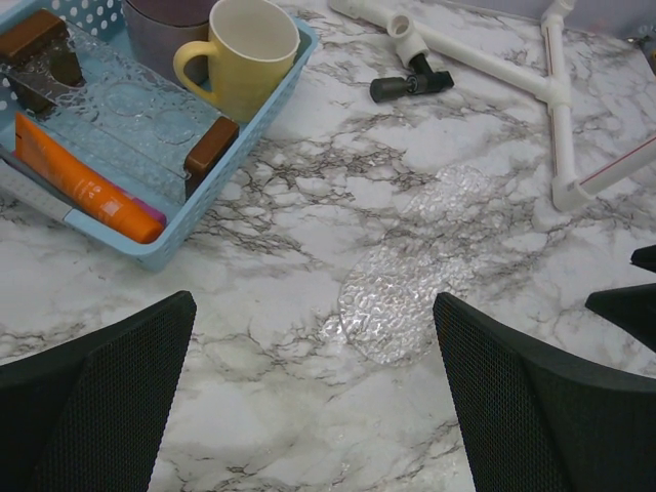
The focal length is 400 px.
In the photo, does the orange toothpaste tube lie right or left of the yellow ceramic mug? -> left
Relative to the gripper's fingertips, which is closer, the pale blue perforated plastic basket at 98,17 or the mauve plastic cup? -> the mauve plastic cup
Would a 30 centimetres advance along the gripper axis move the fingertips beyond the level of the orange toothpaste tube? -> yes
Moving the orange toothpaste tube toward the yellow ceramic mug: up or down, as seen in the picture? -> up
